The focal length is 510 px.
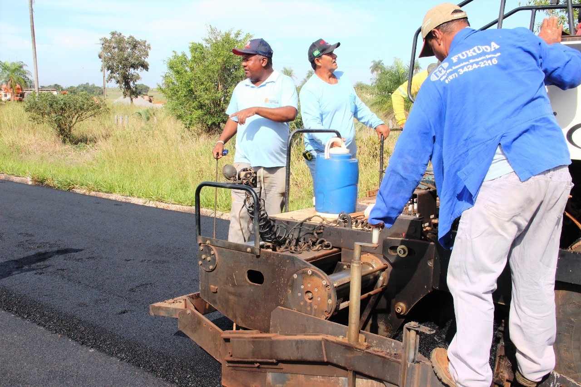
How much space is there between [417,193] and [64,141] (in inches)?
625

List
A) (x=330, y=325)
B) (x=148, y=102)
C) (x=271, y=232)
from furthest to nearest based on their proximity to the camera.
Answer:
(x=148, y=102), (x=271, y=232), (x=330, y=325)

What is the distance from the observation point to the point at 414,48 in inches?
120

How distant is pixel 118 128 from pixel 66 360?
15.3 m

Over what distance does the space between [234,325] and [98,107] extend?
52.2 feet

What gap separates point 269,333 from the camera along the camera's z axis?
2734 mm

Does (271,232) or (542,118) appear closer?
(542,118)

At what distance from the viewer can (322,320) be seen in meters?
2.45

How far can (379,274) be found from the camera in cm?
290

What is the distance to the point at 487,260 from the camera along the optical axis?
2.00 metres

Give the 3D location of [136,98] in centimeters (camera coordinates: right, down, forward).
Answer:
(-1356, -838, 4528)

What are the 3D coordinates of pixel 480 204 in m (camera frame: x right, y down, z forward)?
(0.74, 0.04, 2.02)

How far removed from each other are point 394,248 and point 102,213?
617cm

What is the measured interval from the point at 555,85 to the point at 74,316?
357 centimetres

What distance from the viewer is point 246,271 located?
2.89m

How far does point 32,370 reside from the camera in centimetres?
313

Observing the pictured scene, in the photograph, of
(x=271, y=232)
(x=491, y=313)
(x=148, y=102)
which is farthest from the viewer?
(x=148, y=102)

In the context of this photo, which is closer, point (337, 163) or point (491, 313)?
point (491, 313)

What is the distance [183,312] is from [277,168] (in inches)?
72.7

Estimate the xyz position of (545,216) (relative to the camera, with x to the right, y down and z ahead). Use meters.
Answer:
(1.02, 0.09, 2.07)

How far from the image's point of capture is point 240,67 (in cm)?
1647

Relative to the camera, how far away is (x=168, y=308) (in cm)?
317

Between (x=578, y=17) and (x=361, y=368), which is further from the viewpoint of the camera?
(x=578, y=17)
